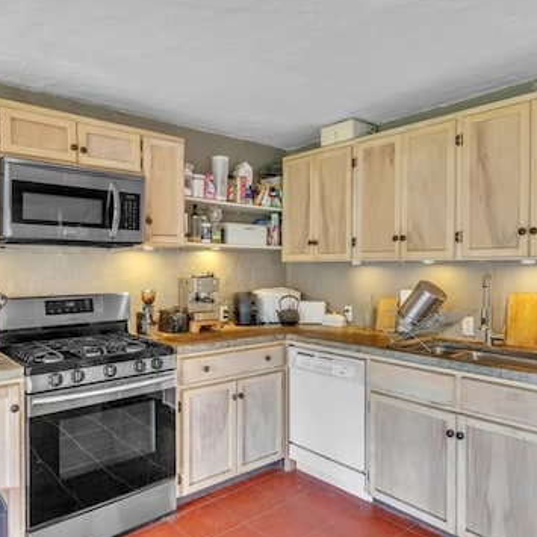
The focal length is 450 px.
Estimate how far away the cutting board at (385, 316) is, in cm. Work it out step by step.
Edges: (388, 297), (383, 331)
Actual size ≈ 23.6 cm
Size in pixels = sqrt((388 - 383)^2 + (331 - 297)^2) = 34 px
Distance = focal length * actual size / size in pixels = 450 * 23.6 / 34 = 312.4 cm
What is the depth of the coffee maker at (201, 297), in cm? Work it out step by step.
Edges: (200, 274), (200, 321)
Actual size ≈ 33.4 cm
Size in pixels = 321 - 274 = 47 px
Distance = focal length * actual size / size in pixels = 450 * 33.4 / 47 = 319.8 cm
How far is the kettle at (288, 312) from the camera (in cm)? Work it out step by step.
Edges: (288, 294), (288, 326)
Actual size ≈ 24.3 cm
Size in pixels = 326 - 294 = 32 px
Distance = focal length * actual size / size in pixels = 450 * 24.3 / 32 = 341.7 cm
